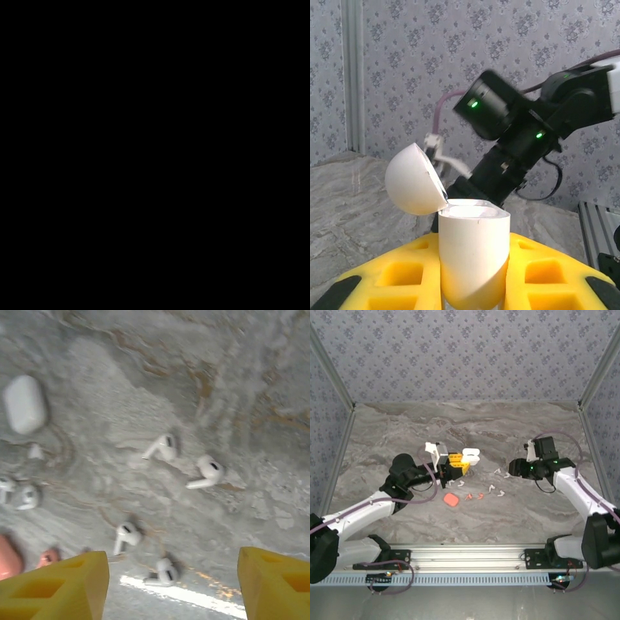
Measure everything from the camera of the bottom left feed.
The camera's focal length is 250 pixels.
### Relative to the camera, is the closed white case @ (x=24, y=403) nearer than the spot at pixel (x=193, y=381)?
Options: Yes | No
No

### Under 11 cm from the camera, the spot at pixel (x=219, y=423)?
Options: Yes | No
No

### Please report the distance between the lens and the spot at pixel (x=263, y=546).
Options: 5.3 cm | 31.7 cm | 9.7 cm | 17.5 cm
17.5 cm

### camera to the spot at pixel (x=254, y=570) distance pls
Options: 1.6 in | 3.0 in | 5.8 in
3.0 in

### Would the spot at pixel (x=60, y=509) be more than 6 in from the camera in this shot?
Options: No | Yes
Yes

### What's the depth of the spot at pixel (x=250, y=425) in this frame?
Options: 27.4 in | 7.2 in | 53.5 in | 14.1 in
7.2 in

